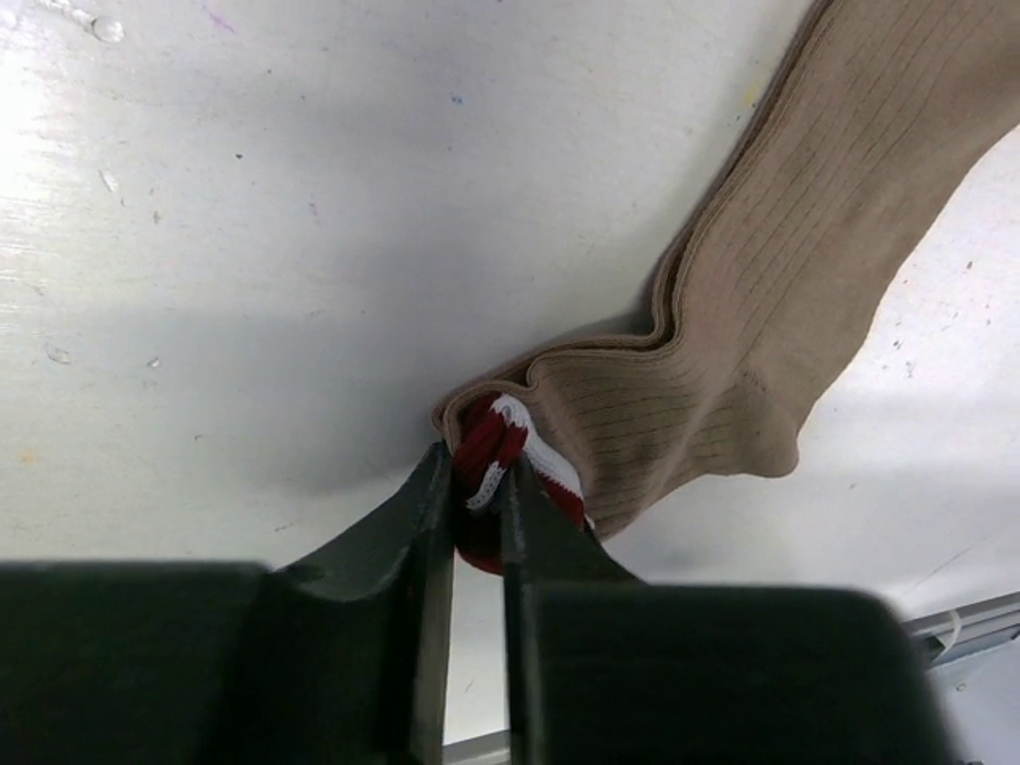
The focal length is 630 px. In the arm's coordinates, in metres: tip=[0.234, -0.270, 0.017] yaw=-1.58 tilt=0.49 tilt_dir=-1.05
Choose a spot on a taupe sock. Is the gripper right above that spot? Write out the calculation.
Taupe sock: at (890, 96)
Where the gripper would land: (482, 460)
Error right in the image ≈ 0.103 m
Error up in the image ≈ 0.072 m
Image right, in the arm's axes = (cos(yaw), sin(yaw)) = (cos(-1.58), sin(-1.58)) = (-0.009, -1.000)
Image up, in the arm's axes = (-sin(yaw), cos(yaw)) = (1.000, -0.009)
Move = error right * image right + error up * image up = 0.103 * (-0.009, -1.000) + 0.072 * (1.000, -0.009) = (0.071, -0.104) m
Target = tip + move = (0.234, -0.270) + (0.071, -0.104) = (0.305, -0.374) m
Length of the move = sqrt(0.071^2 + (-0.104)^2) = 0.126 m
Lined up (within 0.02 m)? 0.126 >= 0.02, so no
